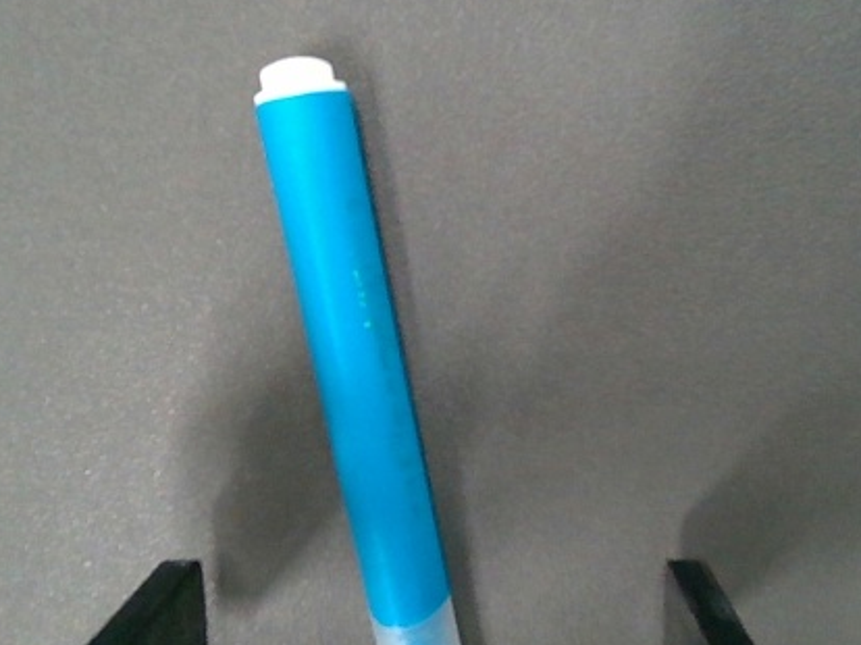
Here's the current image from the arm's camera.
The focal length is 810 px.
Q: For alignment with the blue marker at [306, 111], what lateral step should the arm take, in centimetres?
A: 1.5 cm to the left
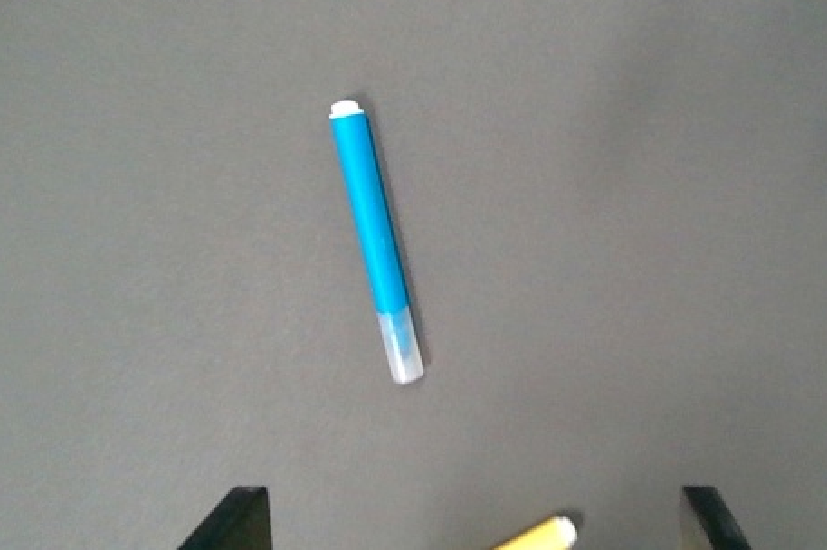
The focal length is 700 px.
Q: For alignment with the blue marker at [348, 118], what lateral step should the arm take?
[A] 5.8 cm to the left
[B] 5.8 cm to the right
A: [A] 5.8 cm to the left
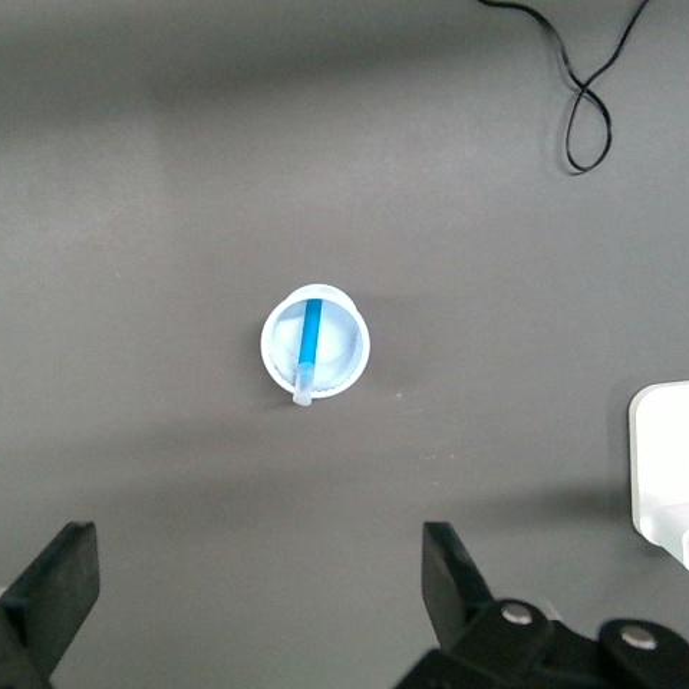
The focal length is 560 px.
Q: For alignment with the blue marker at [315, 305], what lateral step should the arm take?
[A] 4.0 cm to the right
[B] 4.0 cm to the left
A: [A] 4.0 cm to the right
